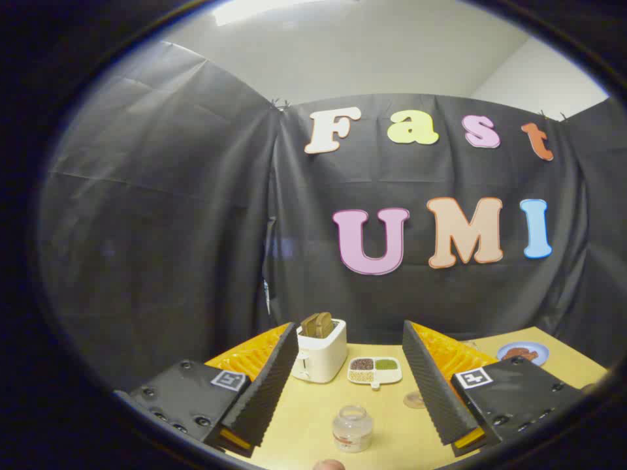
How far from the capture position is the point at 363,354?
583 mm

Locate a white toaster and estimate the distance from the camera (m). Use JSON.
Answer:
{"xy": [320, 356], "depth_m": 0.438}

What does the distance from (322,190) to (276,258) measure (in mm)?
383

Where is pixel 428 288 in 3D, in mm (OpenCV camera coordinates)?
(438, 239, 723)

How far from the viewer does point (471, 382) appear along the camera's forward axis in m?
0.04

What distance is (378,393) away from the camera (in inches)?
14.75

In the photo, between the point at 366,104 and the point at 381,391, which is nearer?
the point at 381,391

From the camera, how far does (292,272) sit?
35.13 inches

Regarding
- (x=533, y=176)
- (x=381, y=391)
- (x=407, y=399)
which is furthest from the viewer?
(x=533, y=176)

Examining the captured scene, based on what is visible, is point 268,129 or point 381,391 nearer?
point 381,391

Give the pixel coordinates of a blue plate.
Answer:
(541, 355)

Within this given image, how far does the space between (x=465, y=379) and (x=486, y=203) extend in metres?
0.92

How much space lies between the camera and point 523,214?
1.948 ft

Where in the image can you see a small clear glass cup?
(353, 428)

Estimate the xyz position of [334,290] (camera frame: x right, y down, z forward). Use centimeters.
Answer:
(8.1, 26.0, 84.1)

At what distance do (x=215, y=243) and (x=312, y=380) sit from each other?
581 millimetres

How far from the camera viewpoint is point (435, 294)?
2.330 feet

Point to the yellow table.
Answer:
[390, 437]

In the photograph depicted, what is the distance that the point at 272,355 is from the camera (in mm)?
97

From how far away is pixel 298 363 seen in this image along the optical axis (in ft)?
1.51

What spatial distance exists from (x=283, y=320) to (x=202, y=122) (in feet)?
3.30
